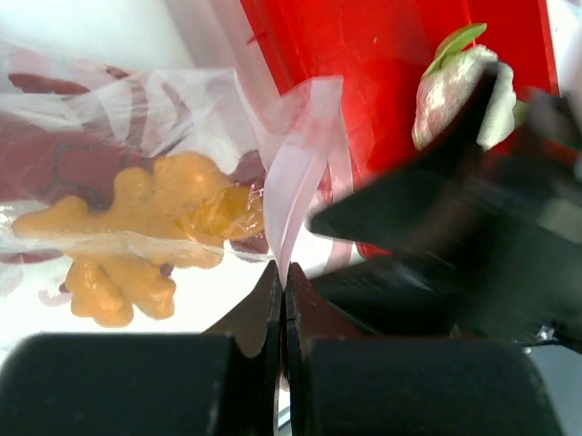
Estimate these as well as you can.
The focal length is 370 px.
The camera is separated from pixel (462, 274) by 11 cm.
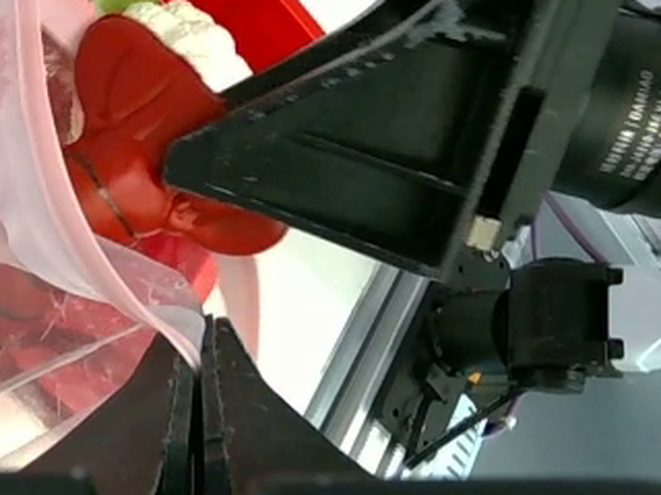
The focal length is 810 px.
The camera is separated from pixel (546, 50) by 20 cm.
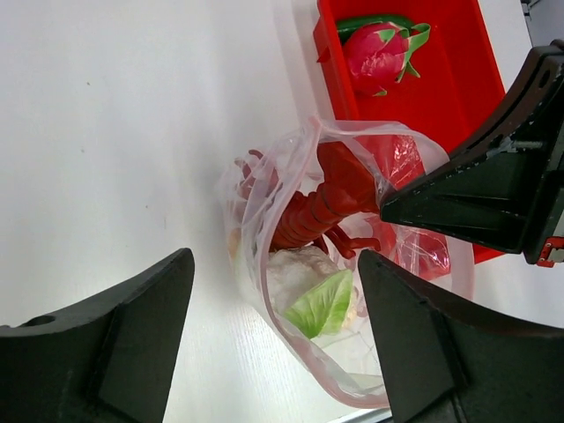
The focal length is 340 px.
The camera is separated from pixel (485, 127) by 19 cm.
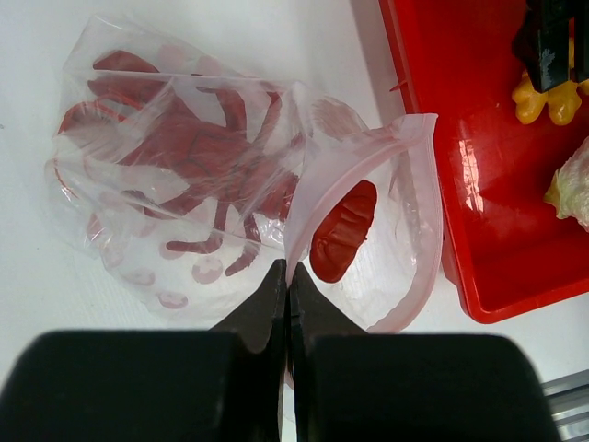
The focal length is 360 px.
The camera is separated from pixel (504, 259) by 37 cm.
